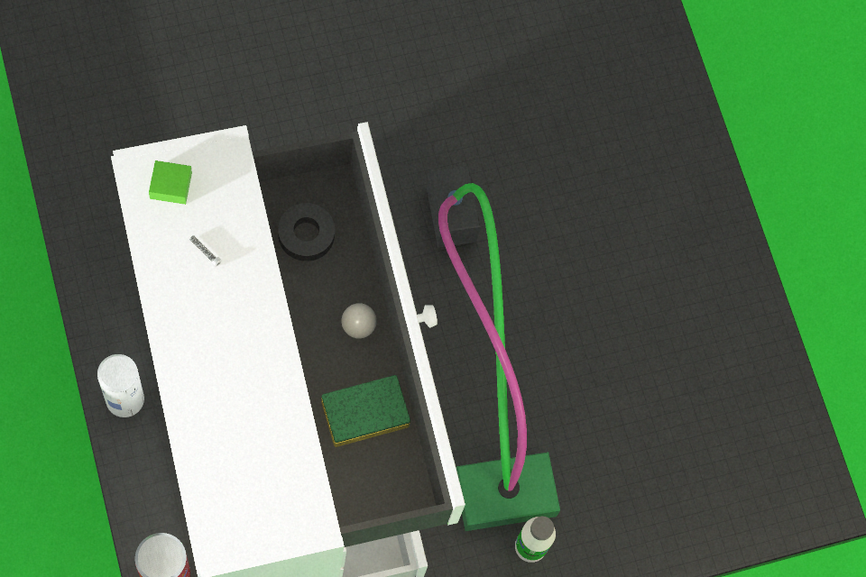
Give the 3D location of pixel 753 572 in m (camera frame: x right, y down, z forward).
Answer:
(0.557, 0.494, 3.252)

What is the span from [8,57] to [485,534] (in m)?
0.995

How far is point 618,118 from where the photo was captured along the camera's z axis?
2815mm

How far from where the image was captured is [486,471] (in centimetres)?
257.6

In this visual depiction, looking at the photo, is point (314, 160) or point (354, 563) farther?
point (354, 563)

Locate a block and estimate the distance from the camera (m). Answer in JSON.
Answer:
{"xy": [170, 182], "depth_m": 2.193}

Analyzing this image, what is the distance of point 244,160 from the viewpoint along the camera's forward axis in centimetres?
223.3

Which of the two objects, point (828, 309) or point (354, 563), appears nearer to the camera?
point (354, 563)

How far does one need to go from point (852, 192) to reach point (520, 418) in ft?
4.228

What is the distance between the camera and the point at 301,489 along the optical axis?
2107 mm

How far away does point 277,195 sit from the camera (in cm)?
234.3

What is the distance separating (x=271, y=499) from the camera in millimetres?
2100

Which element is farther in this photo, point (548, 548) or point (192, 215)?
point (548, 548)

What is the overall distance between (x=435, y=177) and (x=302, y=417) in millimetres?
653

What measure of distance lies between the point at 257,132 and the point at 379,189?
1.837ft

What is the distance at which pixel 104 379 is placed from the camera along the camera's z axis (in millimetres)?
2484

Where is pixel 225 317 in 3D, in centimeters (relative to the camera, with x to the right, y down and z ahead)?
(-23.9, 3.4, 216.7)

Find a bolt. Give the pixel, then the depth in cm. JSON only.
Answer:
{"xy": [206, 251], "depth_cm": 218.1}

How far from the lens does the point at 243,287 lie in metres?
2.180
